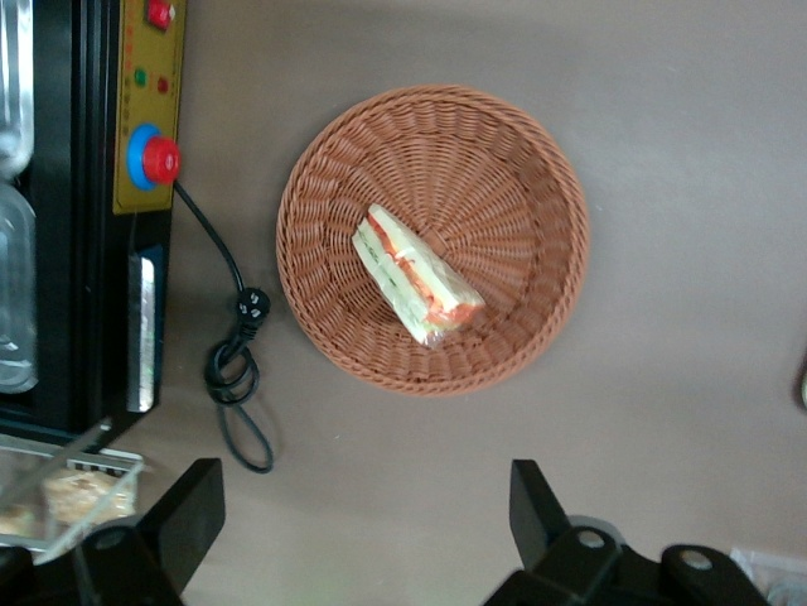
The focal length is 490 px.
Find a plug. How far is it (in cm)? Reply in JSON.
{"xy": [254, 306], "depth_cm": 51.3}
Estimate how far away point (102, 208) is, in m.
0.39
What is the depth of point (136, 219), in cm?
43.8
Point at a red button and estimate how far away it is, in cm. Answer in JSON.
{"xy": [151, 162], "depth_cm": 42.6}
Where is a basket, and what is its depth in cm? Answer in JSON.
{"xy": [530, 166], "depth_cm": 45.4}
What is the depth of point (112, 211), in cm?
40.5
